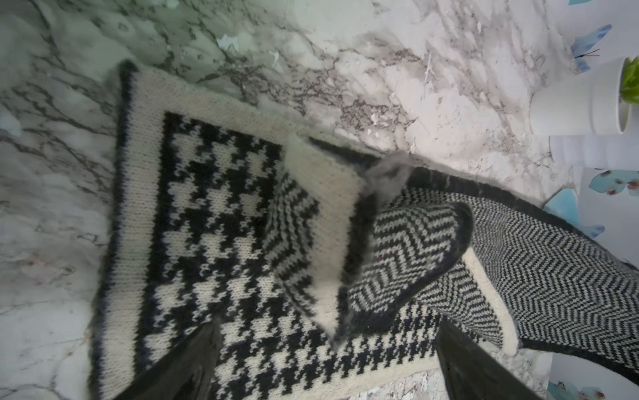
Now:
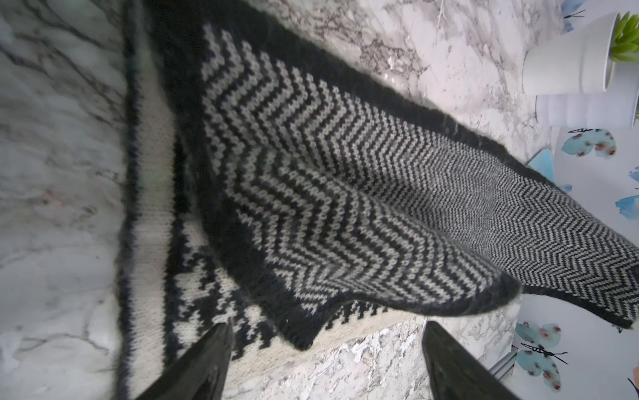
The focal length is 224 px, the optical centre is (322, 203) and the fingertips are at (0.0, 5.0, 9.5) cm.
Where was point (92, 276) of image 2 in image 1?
[65, 329]
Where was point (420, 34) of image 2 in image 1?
[405, 90]
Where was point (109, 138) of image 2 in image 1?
[93, 206]
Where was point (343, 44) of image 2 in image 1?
[323, 107]
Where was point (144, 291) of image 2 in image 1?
[116, 351]
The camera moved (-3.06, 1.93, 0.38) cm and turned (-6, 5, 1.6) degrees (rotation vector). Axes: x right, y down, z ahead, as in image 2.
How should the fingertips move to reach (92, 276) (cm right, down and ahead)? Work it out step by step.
In image 1: (65, 329)
Lens distortion: small
Corrected for the turn = (65, 329) rotated by (6, -5, -1.6) degrees = (35, 319)
Parallax in x = 35 - 92 = -57 px
Pixels from centre = 35 - 322 = -287 px
Depth = (focal length * move right - pixels from centre * move ahead) / parallax = (224 * (-3.06) - (-287) * 0.38) / (-57) = (-685.44 - (-109.06)) / (-57) = -576.38 / (-57) = 10.1 cm
Right of the camera: about -10.4 cm
Down from the camera: about 3.1 cm
Offset = (right, down, depth) - fingertips = (-10.4, 3.1, 10.1) - (0.0, 5.0, 9.5) = (-10.4, -1.9, 0.6) cm
Between the fingers? no
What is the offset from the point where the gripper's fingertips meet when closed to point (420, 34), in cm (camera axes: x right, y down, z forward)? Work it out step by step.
In image 1: (405, 90)
Lens distortion: small
Corrected for the turn = (405, 90) rotated by (6, -5, -1.6) degrees = (384, 60)
Parallax in x = 384 - 420 = -36 px
Pixels from centre = 384 - 322 = 62 px
Depth = (focal length * move right - pixels from centre * move ahead) / parallax = (224 * (-3.06) - 62 * 0.38) / (-36) = (-685.44 - 23.56) / (-36) = -709 / (-36) = 19.7 cm
Right of the camera: about 8.6 cm
Down from the camera: about -13.9 cm
Offset = (right, down, depth) - fingertips = (8.6, -13.9, 19.7) - (0.0, 5.0, 9.5) = (8.6, -18.9, 10.2) cm
Between the fingers? no
